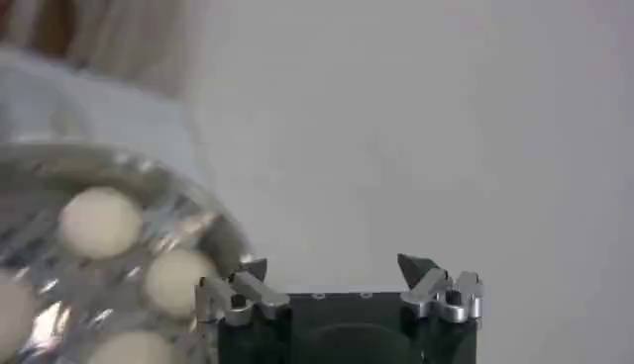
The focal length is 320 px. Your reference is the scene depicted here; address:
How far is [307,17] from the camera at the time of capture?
1.900ft

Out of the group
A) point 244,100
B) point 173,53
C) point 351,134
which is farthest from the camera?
point 173,53

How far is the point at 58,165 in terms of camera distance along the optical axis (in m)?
0.31

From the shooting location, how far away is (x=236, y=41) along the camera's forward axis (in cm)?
71.8

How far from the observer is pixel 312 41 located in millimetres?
565

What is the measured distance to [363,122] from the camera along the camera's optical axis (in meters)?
0.49

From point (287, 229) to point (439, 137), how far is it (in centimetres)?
29.6

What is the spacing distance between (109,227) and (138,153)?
38.4cm

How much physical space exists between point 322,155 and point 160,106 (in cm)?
50.5

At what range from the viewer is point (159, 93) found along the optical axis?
36.87 inches

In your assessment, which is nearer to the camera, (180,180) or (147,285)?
(147,285)

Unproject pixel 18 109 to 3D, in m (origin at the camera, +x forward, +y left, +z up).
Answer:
(0.544, 0.513, 0.132)

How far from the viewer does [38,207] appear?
331 millimetres

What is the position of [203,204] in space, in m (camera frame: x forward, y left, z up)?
(0.392, 0.140, -0.021)

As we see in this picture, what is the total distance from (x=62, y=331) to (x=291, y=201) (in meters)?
0.35

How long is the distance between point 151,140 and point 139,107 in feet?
0.36

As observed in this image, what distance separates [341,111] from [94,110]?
0.52 m

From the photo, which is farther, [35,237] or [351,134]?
[351,134]

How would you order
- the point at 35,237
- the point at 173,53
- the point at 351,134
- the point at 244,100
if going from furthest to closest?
the point at 173,53 > the point at 244,100 > the point at 351,134 > the point at 35,237

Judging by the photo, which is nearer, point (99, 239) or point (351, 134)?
point (99, 239)

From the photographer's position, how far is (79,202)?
1.068ft

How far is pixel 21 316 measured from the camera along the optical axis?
247 mm

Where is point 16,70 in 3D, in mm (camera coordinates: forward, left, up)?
(595, 563, 217)
